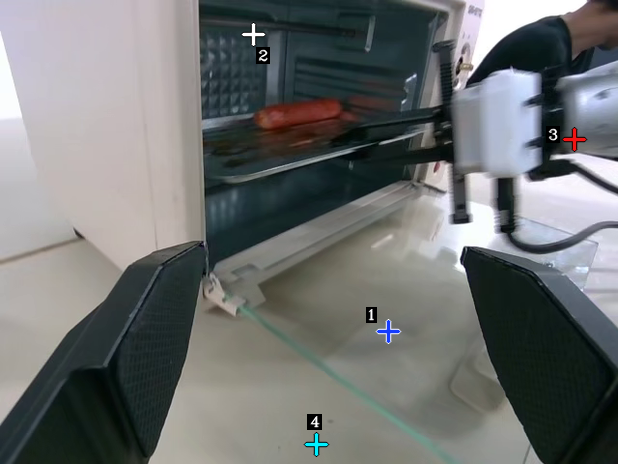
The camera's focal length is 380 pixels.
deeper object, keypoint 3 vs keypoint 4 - Keypoint 3.
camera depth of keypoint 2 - 0.418 m.
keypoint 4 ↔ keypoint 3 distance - 0.201 m.
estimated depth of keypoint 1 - 0.235 m.
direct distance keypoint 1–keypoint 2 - 0.353 m.
